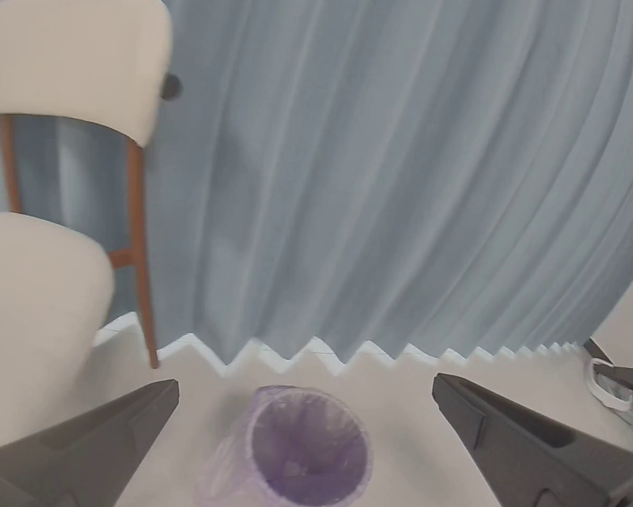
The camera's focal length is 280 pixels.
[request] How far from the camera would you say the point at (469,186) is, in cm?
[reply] Somewhere near 68.0 centimeters.
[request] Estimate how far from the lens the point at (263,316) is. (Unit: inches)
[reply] Maybe 30.8 inches.
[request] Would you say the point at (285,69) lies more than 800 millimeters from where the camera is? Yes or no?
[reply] No
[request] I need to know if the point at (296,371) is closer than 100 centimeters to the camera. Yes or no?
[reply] Yes
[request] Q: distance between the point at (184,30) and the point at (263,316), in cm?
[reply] approx 70.2 centimeters
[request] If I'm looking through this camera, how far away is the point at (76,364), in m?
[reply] Looks like 0.223 meters.
